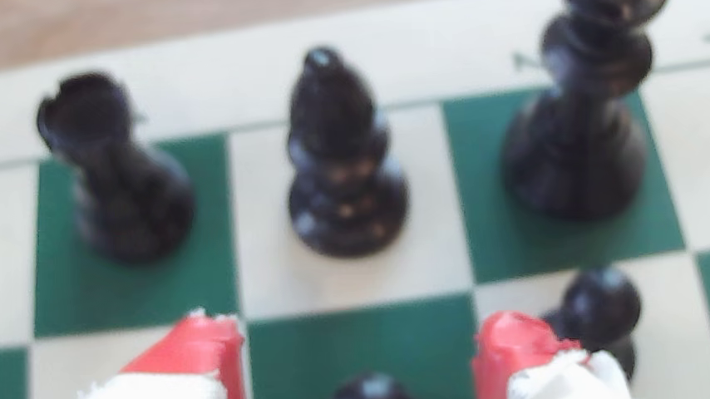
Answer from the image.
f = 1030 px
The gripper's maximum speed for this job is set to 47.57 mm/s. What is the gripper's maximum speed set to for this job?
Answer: The maximum speed is set to 47.57 mm/s.
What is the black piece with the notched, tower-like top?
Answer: A rook.
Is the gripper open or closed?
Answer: The gripper is open.
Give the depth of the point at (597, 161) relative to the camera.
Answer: 6.4 inches
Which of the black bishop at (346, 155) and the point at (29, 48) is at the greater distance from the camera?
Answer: The point at (29, 48)
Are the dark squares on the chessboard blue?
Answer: No, they are green.
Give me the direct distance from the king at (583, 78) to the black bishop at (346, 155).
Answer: 1.4 inches
